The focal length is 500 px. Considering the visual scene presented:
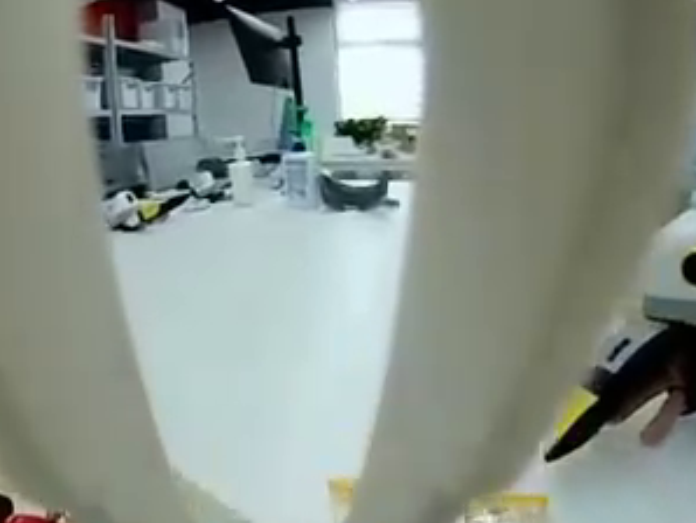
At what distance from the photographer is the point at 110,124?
3.073 m

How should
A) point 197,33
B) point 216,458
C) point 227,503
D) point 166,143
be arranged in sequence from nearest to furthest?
point 227,503, point 216,458, point 166,143, point 197,33

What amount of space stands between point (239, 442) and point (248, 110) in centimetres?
439.8

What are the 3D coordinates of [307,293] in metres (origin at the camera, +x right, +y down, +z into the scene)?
(-0.049, 0.037, 0.586)

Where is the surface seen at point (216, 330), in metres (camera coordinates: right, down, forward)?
(-0.131, 0.068, 0.476)

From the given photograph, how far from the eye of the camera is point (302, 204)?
1196 millimetres

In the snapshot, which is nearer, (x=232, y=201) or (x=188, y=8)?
(x=232, y=201)

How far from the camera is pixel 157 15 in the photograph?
3951 millimetres

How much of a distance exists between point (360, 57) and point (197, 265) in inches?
176.99

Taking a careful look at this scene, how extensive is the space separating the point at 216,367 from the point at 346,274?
28.9cm

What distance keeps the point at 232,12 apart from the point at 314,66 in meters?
3.039

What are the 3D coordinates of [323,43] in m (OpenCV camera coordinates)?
(-0.180, -2.227, 4.676)

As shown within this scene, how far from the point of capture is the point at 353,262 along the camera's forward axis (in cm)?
71.6

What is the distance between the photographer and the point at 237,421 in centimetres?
32.0

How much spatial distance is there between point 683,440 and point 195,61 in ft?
16.053

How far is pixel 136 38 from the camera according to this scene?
3828 millimetres

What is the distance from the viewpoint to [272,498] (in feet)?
0.808

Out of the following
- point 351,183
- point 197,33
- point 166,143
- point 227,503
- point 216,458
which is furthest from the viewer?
point 197,33

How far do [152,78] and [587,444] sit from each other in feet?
14.572

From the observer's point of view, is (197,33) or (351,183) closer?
(351,183)

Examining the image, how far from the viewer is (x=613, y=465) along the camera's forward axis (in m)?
0.265

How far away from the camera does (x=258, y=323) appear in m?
0.497

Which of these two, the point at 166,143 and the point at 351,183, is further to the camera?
the point at 166,143
